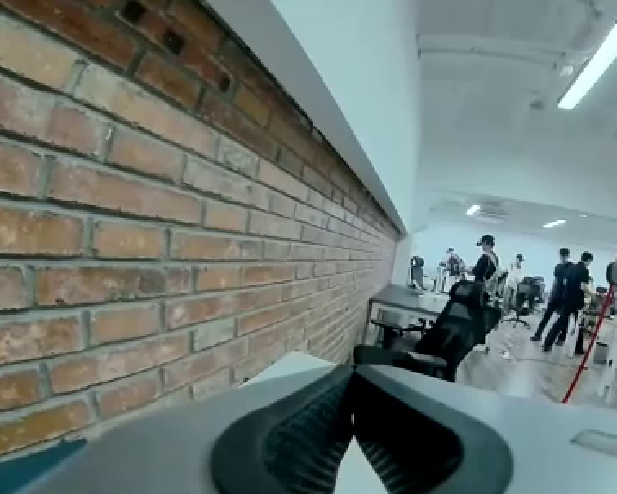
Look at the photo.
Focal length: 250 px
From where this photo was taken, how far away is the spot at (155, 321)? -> 35.4 centimeters
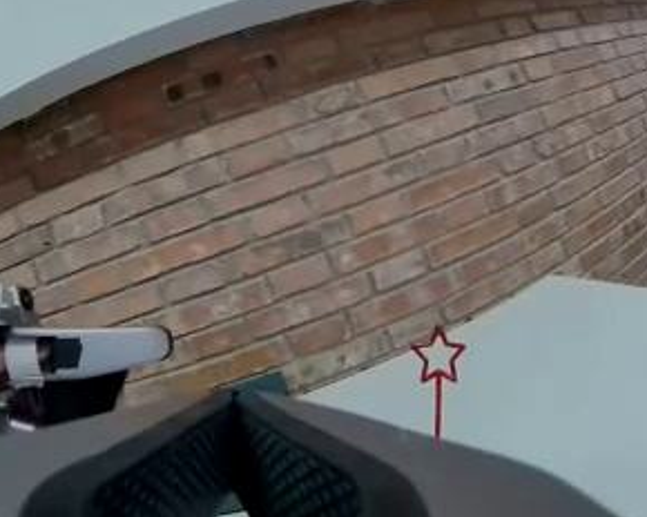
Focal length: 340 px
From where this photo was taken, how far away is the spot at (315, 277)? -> 62.2 centimeters
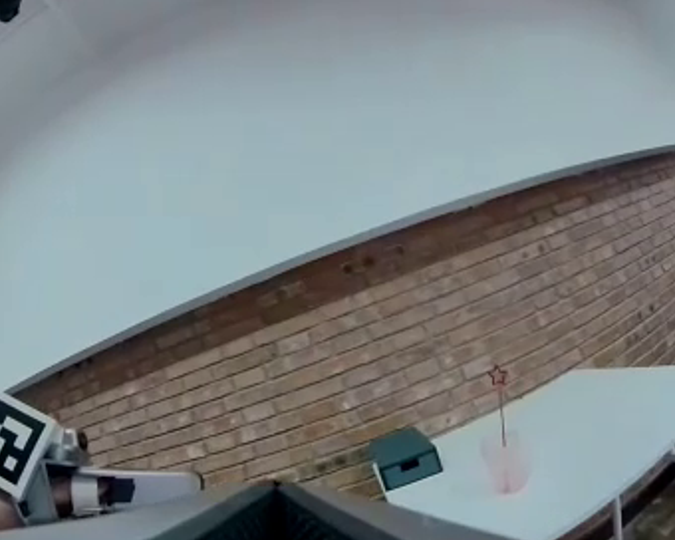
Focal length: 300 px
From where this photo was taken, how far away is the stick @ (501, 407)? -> 90.5 centimeters
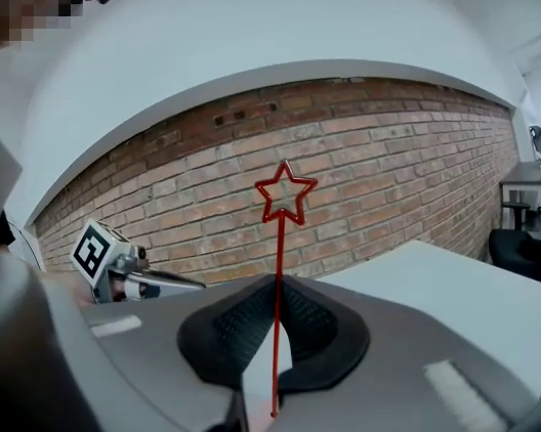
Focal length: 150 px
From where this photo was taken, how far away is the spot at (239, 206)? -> 50.3 centimeters
